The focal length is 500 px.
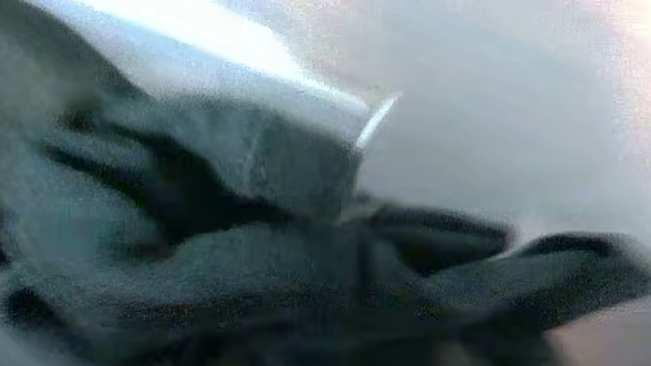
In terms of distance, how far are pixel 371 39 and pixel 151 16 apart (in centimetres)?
7.9

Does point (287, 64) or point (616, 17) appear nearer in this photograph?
point (287, 64)

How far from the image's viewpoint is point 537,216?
0.622 ft

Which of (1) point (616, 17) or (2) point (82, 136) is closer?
(2) point (82, 136)

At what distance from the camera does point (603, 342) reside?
0.606 feet

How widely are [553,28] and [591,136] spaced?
47 millimetres

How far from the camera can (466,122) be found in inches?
7.51

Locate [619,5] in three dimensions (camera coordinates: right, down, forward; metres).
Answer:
(0.126, -0.076, 0.211)

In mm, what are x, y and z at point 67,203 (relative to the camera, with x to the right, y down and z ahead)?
(-42, 3, 82)

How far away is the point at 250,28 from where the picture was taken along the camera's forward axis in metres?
0.18

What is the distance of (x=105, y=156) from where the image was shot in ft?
0.28

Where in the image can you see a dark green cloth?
(312,267)

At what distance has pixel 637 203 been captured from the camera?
0.20m

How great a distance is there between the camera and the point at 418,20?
0.19m

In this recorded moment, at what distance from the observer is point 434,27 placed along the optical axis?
0.638ft

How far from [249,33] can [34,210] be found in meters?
0.12

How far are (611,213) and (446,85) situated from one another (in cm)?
8.3

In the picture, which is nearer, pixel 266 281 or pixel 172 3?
pixel 266 281
